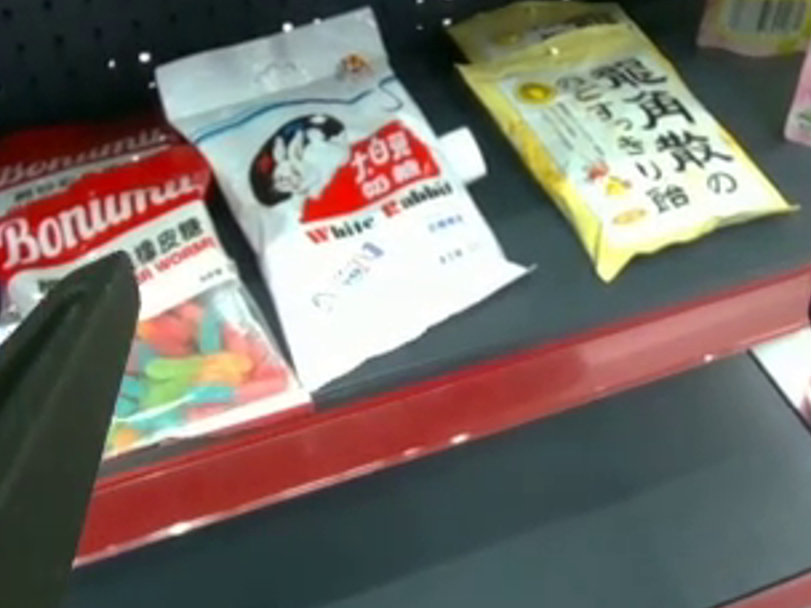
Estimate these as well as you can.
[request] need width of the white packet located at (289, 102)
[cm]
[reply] 12.3 centimeters.
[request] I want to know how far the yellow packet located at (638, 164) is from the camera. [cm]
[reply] 51.3 centimeters.
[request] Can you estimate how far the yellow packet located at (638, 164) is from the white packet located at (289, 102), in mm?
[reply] 209 millimeters.
